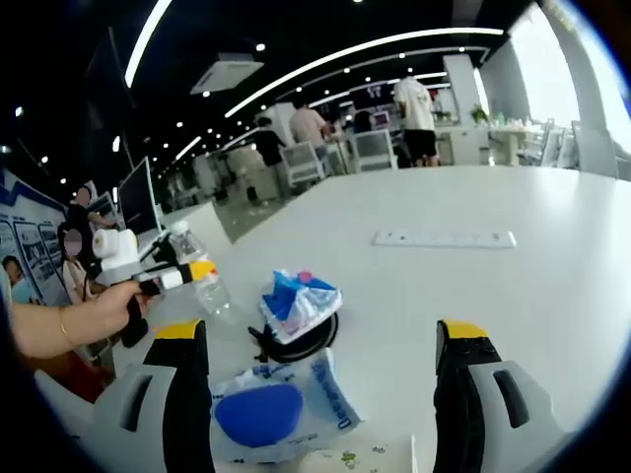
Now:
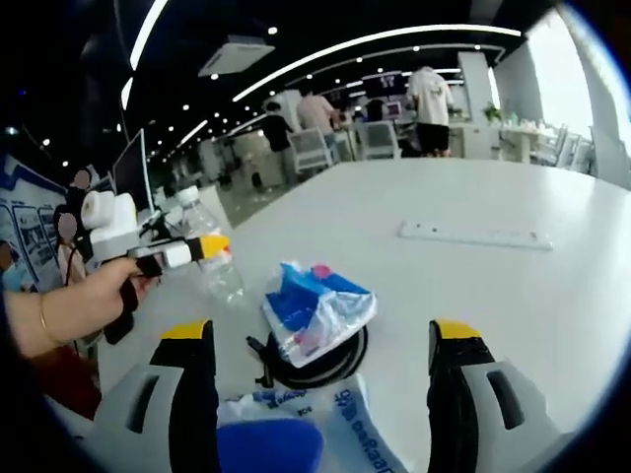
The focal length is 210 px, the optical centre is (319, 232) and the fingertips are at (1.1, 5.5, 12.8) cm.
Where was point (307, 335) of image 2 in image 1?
[289, 319]
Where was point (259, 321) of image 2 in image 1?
[257, 316]
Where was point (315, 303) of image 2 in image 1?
[294, 296]
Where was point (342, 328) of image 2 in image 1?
[315, 314]
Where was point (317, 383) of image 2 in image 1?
[300, 357]
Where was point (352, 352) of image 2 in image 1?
[326, 333]
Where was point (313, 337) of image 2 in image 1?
[293, 320]
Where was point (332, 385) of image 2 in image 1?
[310, 357]
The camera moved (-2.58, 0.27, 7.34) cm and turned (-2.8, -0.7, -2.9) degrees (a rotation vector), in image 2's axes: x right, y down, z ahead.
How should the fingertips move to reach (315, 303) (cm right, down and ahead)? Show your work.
Match in image 1: (294, 296)
Lens distortion: small
Corrected for the turn = (294, 296) rotated by (2.8, 0.7, 2.9) degrees = (294, 284)
Disparity in x = 294 - 315 = -21 px
Pixels from centre = 294 - 319 = -25 px
Depth = (focal length * move right - pixels from centre * move ahead) / disparity = (210 * (-2.58) - (-25) * 7.34) / (-21) = (-541.8 - (-183.5)) / (-21) = -358.3 / (-21) = 17.1 cm
Right of the camera ≈ -0.4 cm
Down from the camera ≈ 6.0 cm
Offset = (right, down, depth) - fingertips = (-0.4, 6.0, 17.1) - (1.1, 5.5, 12.8) = (-1.5, 0.5, 4.3) cm
Between the fingers? no
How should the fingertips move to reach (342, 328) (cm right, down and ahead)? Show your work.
Match in image 1: (315, 314)
Lens distortion: too large to triangulate
Estimated depth ≈ 16.3 cm
Right of the camera ≈ 1.9 cm
Down from the camera ≈ 8.1 cm
Offset = (right, down, depth) - fingertips = (1.9, 8.1, 16.3) - (1.1, 5.5, 12.8) = (0.8, 2.6, 3.5) cm
Between the fingers? no
